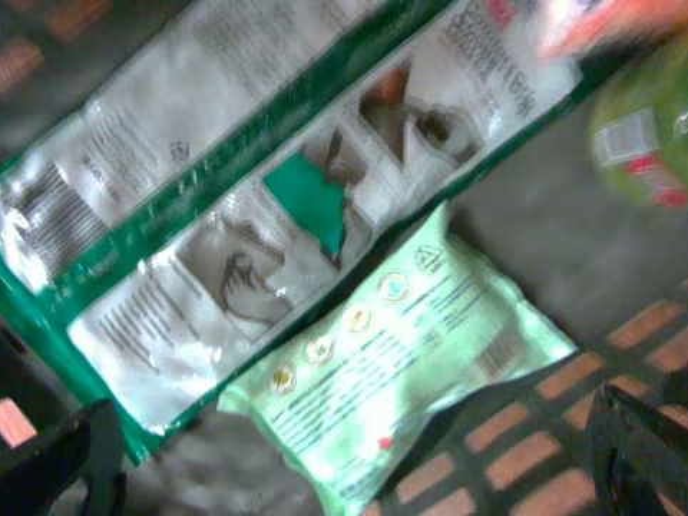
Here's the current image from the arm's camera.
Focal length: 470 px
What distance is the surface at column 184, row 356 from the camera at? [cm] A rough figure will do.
19 centimeters or so.
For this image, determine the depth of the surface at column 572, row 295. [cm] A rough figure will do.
Its depth is about 20 centimeters.
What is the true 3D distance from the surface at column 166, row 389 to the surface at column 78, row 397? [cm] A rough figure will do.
I'd say 4 centimeters.
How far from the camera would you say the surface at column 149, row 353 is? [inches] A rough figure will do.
About 8 inches.
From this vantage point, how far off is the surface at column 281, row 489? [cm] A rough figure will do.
Estimated at 21 centimeters.
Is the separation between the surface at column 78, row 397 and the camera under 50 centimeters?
yes
